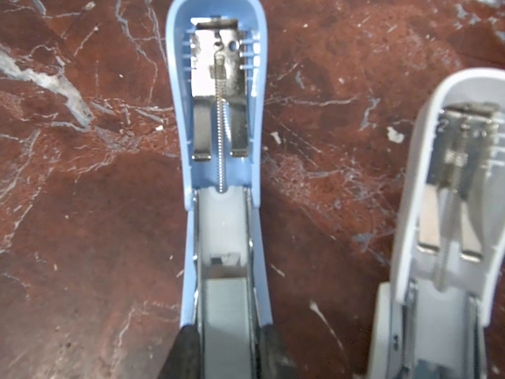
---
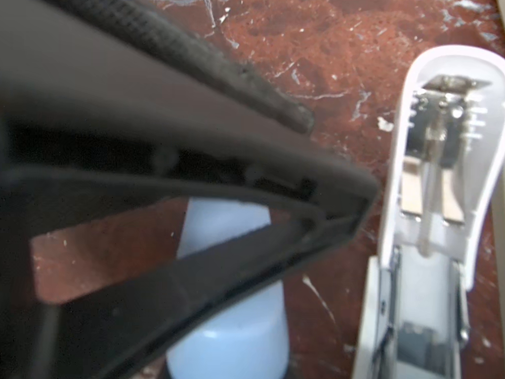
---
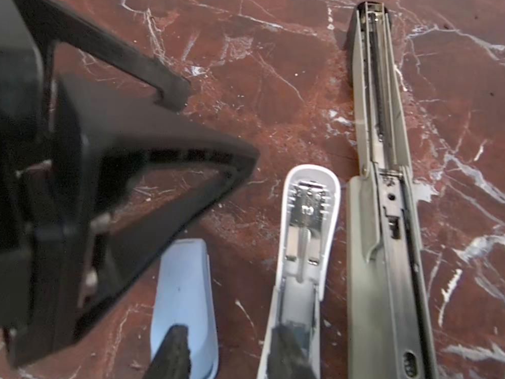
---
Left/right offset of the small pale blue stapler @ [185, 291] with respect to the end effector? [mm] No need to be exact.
left: 15
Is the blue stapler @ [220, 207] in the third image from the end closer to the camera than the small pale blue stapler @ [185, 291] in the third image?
Yes
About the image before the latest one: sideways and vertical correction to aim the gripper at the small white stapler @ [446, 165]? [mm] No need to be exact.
right: 64 and up: 39
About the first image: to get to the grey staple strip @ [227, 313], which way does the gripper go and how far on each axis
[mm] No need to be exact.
right: 2, up: 9 and forward: 1
